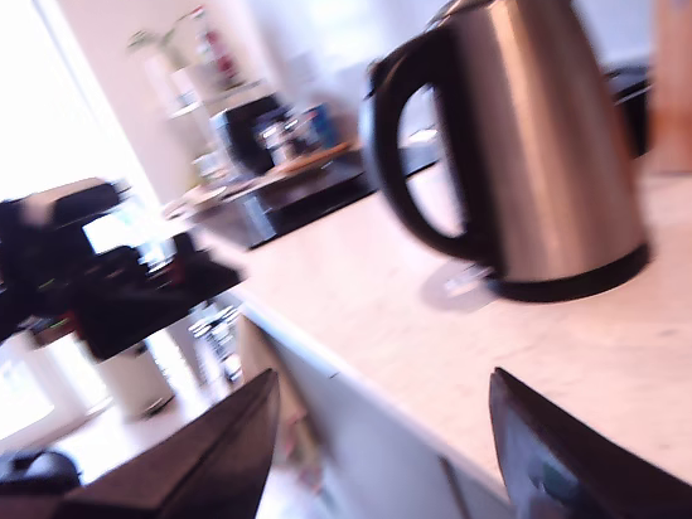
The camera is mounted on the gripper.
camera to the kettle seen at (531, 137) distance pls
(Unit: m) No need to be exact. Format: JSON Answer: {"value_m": 0.43}
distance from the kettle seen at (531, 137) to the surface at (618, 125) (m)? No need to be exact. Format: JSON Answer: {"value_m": 0.08}
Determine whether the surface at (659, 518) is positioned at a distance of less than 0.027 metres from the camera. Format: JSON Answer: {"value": false}
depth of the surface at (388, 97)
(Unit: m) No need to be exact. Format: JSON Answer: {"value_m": 0.42}
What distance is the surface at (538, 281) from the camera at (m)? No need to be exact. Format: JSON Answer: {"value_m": 0.47}
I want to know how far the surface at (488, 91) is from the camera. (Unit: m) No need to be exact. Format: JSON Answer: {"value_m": 0.43}
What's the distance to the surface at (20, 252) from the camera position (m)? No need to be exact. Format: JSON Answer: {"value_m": 0.47}
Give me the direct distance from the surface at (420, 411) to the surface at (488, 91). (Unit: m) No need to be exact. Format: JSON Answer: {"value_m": 0.24}
